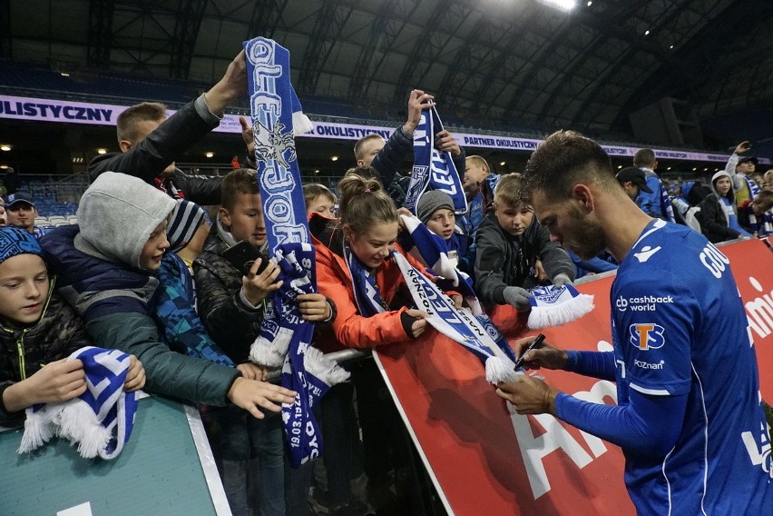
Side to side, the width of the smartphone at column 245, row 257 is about 6.0 cm.
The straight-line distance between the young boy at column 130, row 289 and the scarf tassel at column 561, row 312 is 98.2 cm.
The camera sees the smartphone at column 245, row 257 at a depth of 99.0 cm.
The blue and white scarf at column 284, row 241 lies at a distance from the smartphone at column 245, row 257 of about 8.7 cm.
